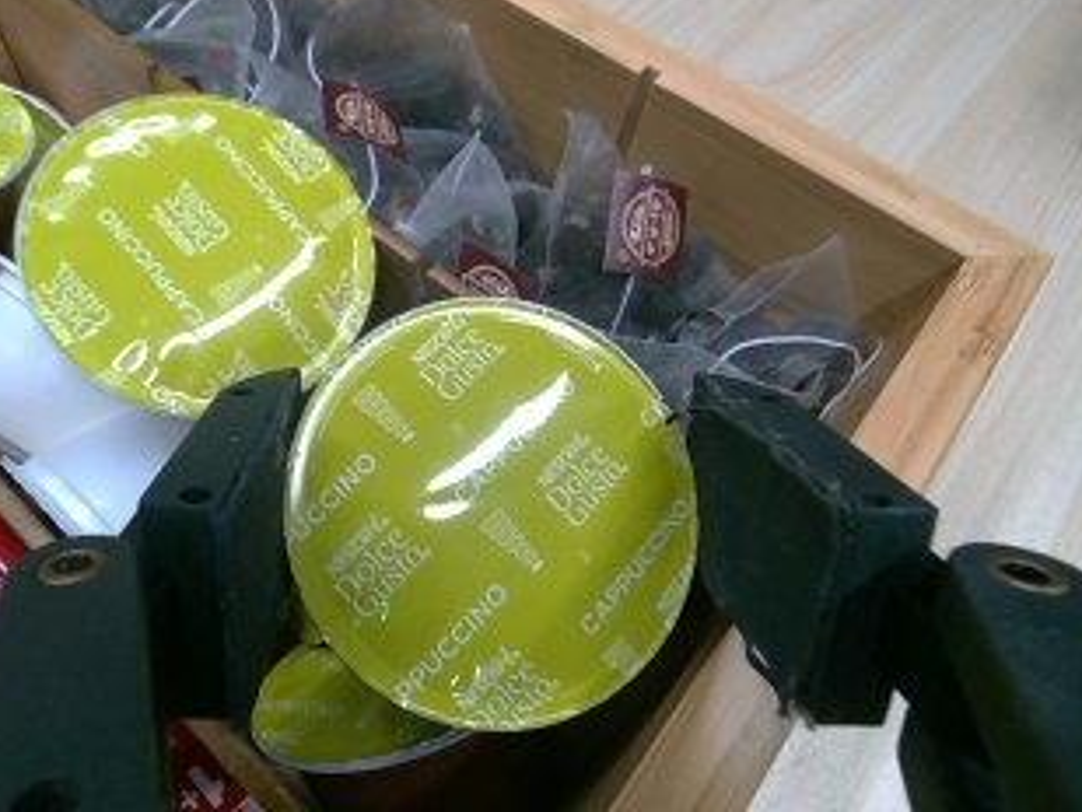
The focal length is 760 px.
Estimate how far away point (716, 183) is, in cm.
15.5
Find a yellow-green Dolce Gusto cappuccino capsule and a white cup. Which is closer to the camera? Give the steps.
Yellow-green Dolce Gusto cappuccino capsule: at (488, 474), depth ~ 8.7 cm
White cup: at (29, 400), depth ~ 13.9 cm
Depths: 8.7 < 13.9
Closer: yellow-green Dolce Gusto cappuccino capsule
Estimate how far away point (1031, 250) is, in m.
0.13
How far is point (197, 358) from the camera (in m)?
0.11
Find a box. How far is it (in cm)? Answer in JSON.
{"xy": [670, 750], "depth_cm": 8.9}
